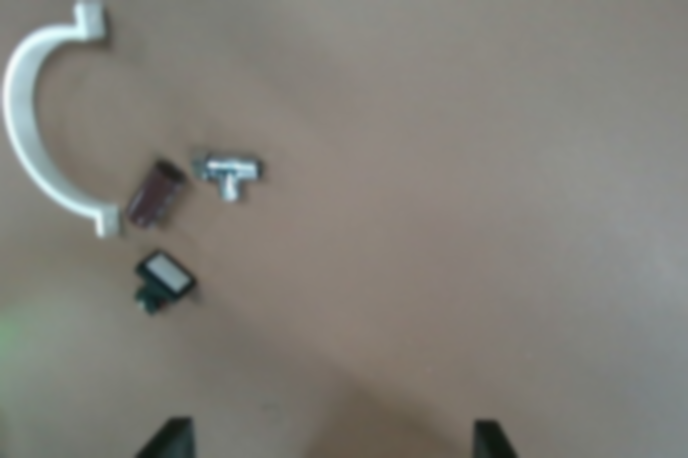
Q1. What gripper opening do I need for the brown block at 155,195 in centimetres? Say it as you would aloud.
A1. Three centimetres

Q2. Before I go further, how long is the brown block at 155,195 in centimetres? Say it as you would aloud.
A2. Seven centimetres

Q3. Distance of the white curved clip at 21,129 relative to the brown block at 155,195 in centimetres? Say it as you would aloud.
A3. Fourteen centimetres

